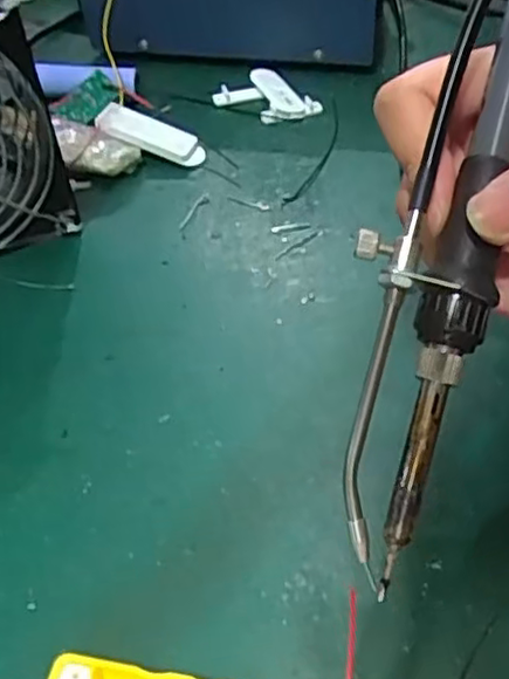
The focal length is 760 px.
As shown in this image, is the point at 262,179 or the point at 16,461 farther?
the point at 262,179

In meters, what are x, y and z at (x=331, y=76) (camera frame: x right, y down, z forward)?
(0.049, -0.162, 0.471)

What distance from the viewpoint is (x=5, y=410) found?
1.057 feet

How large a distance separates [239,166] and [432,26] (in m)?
0.23

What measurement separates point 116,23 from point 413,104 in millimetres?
314

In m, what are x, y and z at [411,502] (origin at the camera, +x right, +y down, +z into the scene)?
(0.043, 0.044, 0.200)

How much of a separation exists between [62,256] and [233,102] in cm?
15.2

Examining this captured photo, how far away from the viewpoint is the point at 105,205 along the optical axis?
0.41 m

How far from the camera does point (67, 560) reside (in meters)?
0.28

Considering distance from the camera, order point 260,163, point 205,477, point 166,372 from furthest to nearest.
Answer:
point 260,163
point 166,372
point 205,477

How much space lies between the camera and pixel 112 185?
0.41 metres

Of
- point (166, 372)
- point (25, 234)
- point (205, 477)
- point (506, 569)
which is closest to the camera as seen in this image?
point (506, 569)

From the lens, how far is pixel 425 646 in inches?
9.66

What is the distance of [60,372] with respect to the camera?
1.096 feet

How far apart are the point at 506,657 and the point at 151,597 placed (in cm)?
12.2

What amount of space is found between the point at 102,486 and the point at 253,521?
6.0cm

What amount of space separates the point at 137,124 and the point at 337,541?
0.26 meters

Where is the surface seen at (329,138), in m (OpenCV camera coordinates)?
(0.044, -0.114, 0.434)

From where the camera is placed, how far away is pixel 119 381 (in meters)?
0.33

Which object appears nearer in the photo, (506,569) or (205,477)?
(506,569)

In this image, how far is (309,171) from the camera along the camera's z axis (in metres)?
0.41

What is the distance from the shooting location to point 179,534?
0.914 feet

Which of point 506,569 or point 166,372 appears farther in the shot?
point 166,372
